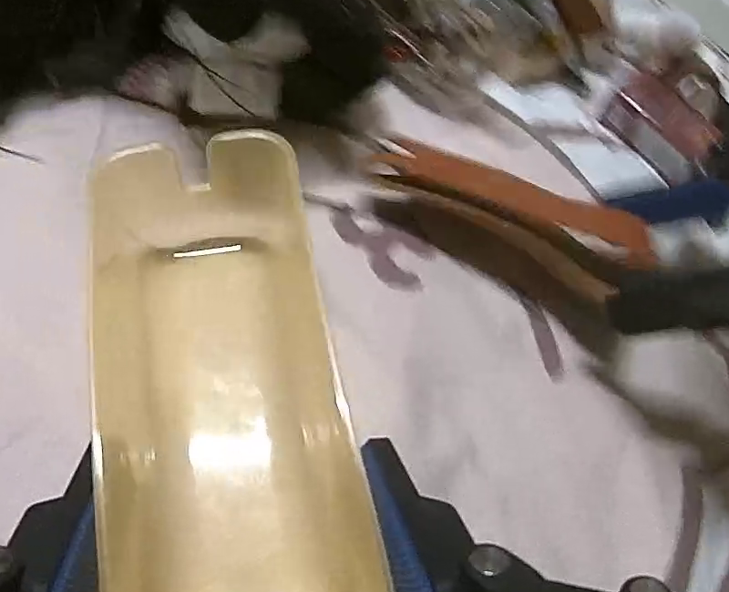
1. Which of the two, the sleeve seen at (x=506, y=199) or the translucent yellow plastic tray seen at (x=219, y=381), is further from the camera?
the sleeve
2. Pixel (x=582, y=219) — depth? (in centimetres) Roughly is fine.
17 centimetres
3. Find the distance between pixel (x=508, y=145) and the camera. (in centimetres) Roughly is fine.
23 centimetres
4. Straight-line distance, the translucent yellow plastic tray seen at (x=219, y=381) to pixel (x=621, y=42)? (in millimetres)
311 millimetres
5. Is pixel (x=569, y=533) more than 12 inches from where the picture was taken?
no
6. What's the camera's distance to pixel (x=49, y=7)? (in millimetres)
150 millimetres
